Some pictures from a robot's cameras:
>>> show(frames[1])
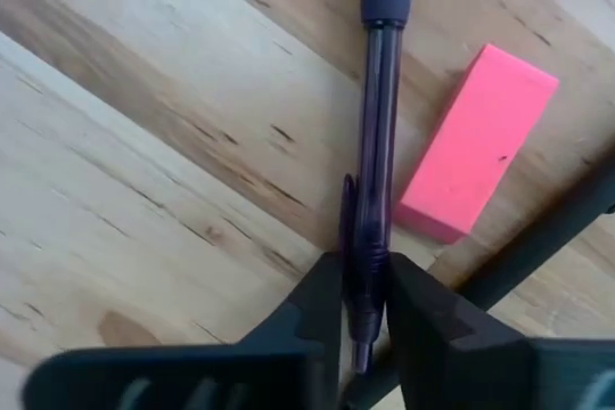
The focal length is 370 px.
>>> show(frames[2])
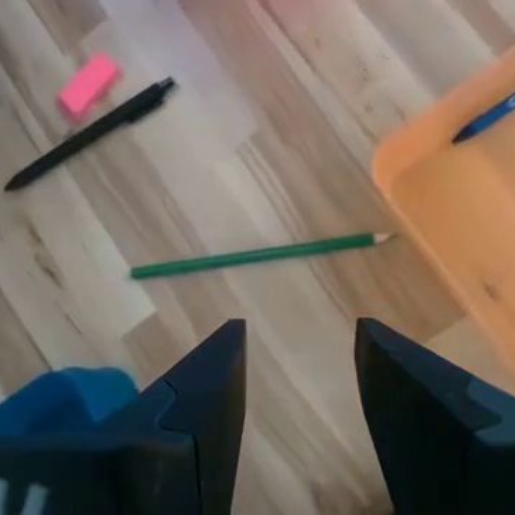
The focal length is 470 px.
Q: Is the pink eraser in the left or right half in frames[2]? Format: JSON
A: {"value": "left"}
